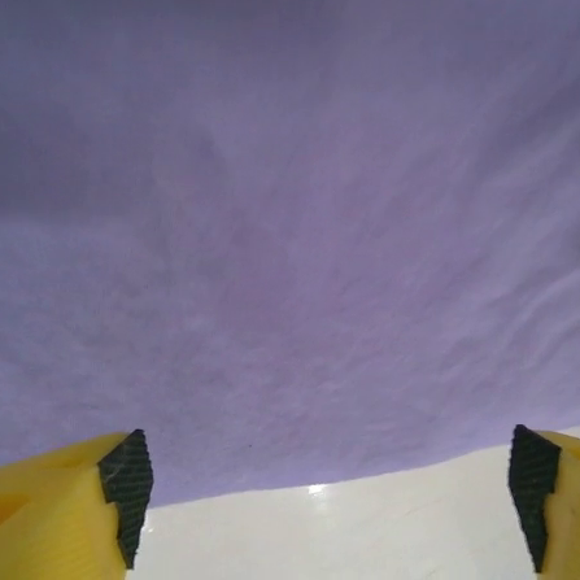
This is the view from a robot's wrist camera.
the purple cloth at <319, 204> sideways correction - 0.2 cm to the left
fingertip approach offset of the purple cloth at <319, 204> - 8.9 cm
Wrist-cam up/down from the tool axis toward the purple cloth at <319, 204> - Up
